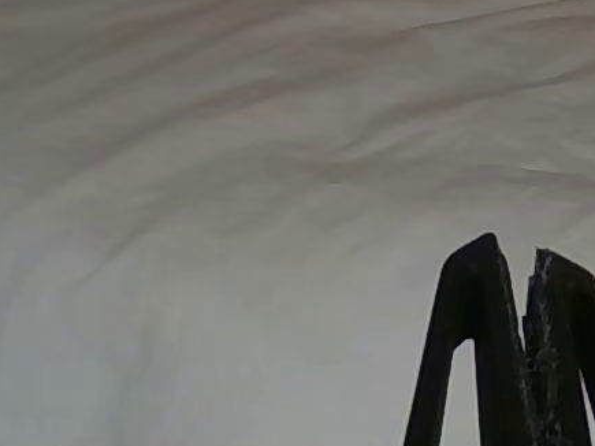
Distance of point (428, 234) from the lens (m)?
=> 0.427
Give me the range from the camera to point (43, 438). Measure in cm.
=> 42.2
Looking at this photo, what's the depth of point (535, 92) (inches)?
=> 20.6
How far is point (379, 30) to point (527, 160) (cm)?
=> 17.0
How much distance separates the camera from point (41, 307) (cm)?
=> 43.2
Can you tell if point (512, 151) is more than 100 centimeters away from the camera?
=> No
